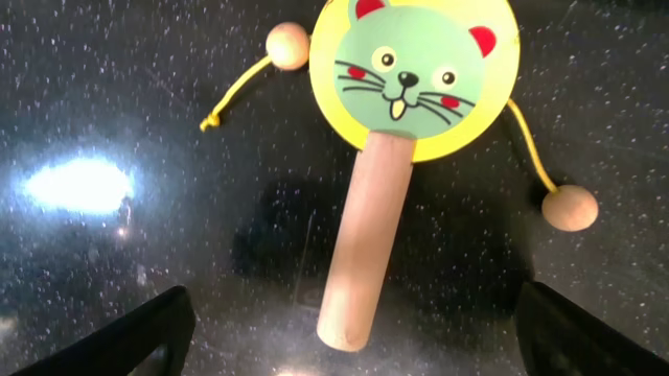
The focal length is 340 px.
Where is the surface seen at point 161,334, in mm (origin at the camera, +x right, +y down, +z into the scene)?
(-41, 35, 82)

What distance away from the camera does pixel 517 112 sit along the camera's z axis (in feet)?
0.28

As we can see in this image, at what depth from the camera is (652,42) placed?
83mm

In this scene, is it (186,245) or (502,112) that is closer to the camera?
(502,112)

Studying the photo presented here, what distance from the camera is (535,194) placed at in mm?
93

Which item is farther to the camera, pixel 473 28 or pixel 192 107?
pixel 192 107

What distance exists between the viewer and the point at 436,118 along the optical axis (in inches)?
3.20

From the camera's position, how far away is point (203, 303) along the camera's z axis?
0.372 ft

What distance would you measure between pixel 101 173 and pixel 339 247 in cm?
8.0

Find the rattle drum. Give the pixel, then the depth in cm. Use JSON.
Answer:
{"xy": [402, 94], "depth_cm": 8.1}

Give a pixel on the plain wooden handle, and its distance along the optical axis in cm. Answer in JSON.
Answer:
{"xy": [360, 240], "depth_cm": 8.5}

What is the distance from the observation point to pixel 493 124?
0.09 m

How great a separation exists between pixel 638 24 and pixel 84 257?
0.17 m

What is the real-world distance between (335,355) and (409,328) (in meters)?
0.03

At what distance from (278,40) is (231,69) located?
0.80 inches

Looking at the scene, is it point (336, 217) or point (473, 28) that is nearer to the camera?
point (473, 28)

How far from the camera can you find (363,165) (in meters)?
0.08

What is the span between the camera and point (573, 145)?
0.09m

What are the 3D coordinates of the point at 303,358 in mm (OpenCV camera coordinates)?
(-10, 55, 113)
